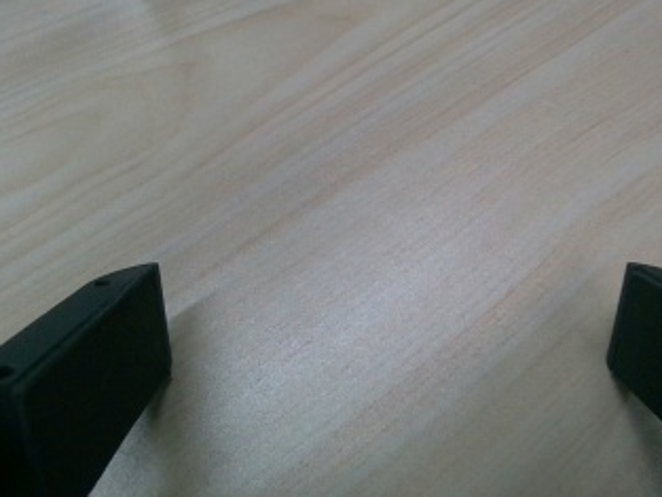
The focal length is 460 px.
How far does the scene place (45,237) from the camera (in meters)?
0.12

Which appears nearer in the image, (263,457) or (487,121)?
(263,457)

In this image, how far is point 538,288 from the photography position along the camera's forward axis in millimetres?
113

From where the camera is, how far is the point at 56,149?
0.14 meters

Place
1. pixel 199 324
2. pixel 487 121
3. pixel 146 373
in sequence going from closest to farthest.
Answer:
1. pixel 146 373
2. pixel 199 324
3. pixel 487 121

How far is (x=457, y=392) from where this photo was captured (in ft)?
0.33

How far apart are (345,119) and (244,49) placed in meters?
0.05

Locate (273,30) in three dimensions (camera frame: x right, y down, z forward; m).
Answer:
(-0.020, -0.077, 0.162)

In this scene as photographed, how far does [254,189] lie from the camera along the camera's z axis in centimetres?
13.0

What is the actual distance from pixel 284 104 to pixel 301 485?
4.23 inches

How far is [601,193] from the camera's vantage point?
4.93 inches

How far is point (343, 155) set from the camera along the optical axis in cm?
13.4

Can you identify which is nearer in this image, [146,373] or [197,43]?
[146,373]

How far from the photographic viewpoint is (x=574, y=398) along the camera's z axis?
0.10m

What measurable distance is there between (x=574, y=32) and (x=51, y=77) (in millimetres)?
180

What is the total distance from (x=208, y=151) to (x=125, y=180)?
25 mm

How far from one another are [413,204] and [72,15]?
0.15m

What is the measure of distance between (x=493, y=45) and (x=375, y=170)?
0.07 metres

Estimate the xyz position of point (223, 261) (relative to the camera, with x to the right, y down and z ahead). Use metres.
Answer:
(-0.028, 0.003, 0.120)

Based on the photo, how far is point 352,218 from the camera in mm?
125

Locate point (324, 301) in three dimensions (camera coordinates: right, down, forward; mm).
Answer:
(-1, 13, 113)

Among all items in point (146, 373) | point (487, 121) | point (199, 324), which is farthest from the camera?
point (487, 121)

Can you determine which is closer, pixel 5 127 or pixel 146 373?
pixel 146 373
